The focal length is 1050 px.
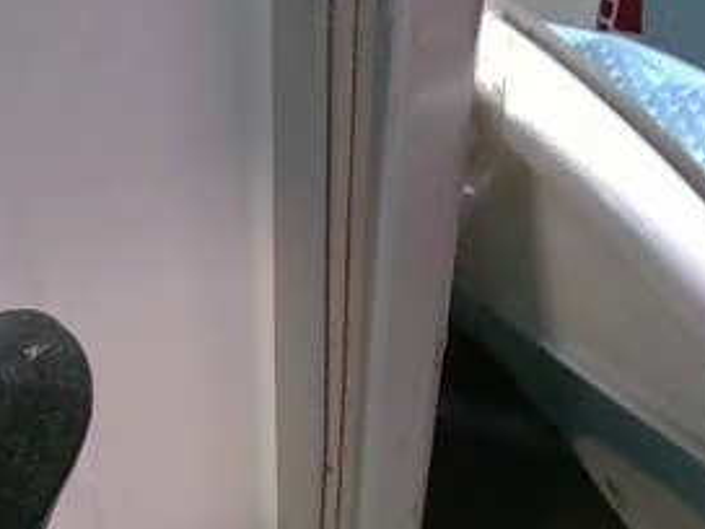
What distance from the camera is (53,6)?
0.207m

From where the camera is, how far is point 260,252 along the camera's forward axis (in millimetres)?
253

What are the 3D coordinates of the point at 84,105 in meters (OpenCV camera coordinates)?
(-0.056, -0.033, 0.222)

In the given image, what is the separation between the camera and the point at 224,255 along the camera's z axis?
0.252 meters

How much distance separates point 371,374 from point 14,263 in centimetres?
9.2

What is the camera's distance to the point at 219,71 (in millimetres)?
223

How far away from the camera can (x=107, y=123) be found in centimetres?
22.5

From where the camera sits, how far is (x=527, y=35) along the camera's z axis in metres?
0.365

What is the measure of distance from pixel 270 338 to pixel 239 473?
5.0 cm

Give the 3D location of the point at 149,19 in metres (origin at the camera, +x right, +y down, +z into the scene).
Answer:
(-0.041, -0.049, 0.213)

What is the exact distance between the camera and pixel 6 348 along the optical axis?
0.087m

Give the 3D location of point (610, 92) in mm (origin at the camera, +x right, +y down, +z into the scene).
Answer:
(84, -56, 352)

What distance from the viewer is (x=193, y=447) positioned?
0.285 m

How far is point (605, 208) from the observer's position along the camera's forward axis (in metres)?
0.335
